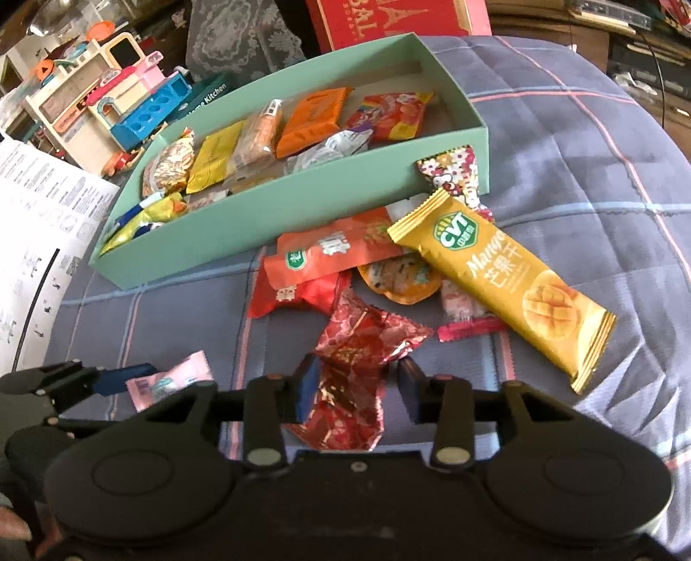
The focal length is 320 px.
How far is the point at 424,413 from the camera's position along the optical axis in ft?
0.297

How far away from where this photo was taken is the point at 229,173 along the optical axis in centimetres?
29.2

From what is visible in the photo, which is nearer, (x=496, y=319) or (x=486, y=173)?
(x=496, y=319)

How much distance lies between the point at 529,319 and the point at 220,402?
0.461 ft

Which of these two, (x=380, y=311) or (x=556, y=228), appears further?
(x=556, y=228)

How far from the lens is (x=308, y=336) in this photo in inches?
7.85

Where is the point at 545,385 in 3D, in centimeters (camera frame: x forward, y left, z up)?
(13.8, -9.6, -5.2)

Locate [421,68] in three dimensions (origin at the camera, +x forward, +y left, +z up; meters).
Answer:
(0.320, -0.078, 0.262)

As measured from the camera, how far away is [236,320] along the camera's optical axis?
0.733 ft

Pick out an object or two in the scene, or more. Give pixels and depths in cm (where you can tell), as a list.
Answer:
- checked blue-grey quilt (582, 142): 20.7 cm
- toy kitchen playset (99, 99)
- lace cloth (242, 38)

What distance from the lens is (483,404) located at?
82mm

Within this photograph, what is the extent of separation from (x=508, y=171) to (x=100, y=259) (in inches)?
15.04

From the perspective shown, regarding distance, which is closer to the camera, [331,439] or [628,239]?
[331,439]

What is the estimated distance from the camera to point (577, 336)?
13.5 cm

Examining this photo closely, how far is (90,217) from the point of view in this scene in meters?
0.491

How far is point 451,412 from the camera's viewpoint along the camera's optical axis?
7.1 cm

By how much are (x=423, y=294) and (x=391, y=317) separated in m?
0.035

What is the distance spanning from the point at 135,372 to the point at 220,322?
8.3cm
